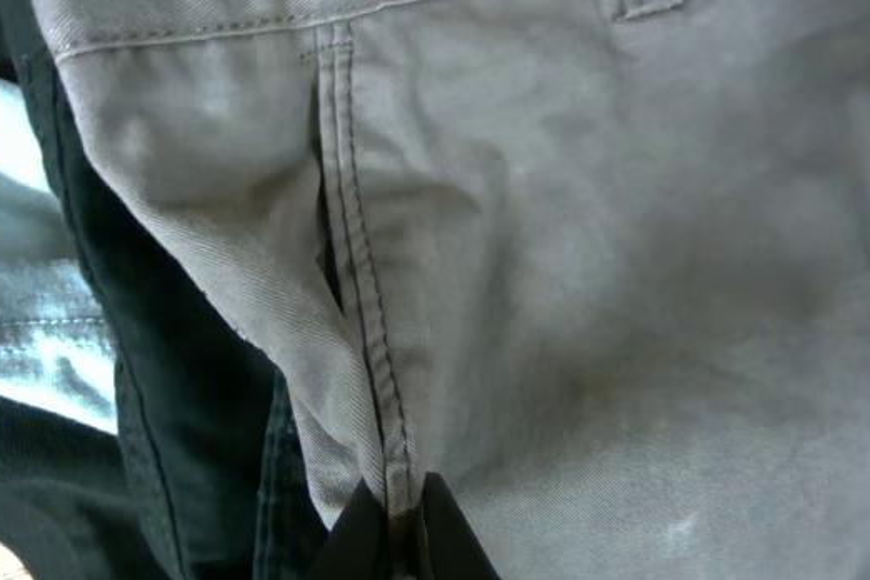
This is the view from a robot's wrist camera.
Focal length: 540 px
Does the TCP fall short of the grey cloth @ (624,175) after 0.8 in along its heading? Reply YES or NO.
YES
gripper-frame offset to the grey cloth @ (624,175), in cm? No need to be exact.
5 cm to the right, 5 cm up, 5 cm forward
